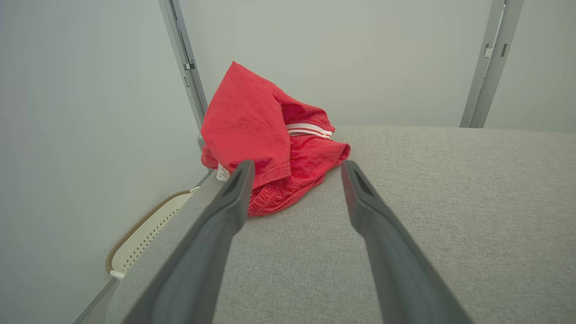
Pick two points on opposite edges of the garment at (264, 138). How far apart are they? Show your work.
Actual span ≈ 21.2 cm
Opposite edges: (219, 86), (309, 189)
Apparent span = √((309 − 219)² + (189 − 86)²) = 137 px
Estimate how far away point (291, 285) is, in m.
0.218
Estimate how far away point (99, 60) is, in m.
0.489
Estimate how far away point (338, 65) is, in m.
0.727
